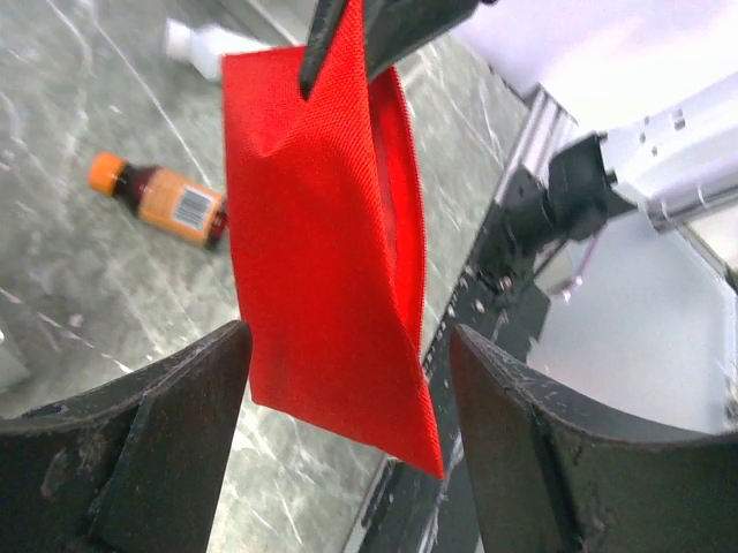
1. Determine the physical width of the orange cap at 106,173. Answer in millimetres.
Close to 18 millimetres.
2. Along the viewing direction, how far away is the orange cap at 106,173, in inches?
About 12.5 inches.
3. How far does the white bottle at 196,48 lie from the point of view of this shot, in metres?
Around 0.386 metres.
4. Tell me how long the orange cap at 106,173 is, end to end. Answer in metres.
I'd guess 0.027 metres.
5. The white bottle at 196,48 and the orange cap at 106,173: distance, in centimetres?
roughly 14.6 centimetres
